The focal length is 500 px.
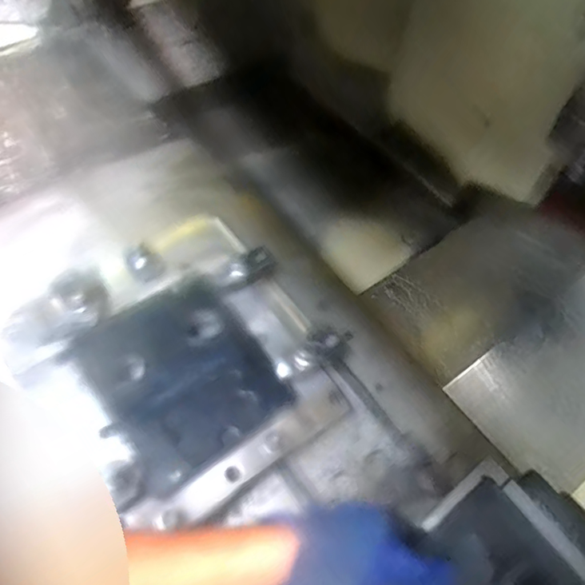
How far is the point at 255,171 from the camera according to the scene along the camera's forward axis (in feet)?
5.020

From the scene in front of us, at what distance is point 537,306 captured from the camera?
1155 millimetres

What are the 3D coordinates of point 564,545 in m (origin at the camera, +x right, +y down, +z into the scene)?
(0.235, 0.218, 0.432)

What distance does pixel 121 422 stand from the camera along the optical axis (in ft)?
2.148

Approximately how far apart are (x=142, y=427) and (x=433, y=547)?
0.382m

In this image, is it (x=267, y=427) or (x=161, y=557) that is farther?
(x=267, y=427)

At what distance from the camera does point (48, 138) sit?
1061mm

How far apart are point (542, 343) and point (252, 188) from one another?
0.906 m

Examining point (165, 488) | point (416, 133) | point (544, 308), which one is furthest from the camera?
point (416, 133)

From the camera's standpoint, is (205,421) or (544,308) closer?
(205,421)

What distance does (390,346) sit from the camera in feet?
2.573

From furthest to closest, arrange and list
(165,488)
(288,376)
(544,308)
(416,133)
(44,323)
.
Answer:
(416,133) → (544,308) → (44,323) → (288,376) → (165,488)

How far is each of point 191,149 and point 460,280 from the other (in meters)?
0.702

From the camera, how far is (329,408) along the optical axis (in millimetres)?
689

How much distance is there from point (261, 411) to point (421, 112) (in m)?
1.114

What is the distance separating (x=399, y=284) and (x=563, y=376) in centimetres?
40.4

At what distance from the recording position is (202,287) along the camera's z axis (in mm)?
746

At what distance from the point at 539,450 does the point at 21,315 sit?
98.2 cm

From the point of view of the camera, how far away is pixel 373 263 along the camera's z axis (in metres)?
1.468

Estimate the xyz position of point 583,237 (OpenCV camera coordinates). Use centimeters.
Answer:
(69.2, -13.0, 118.7)

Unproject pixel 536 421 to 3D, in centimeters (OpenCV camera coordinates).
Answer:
(49.4, 26.1, 101.2)

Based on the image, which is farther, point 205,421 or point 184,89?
point 184,89

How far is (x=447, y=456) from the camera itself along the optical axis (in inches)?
27.00
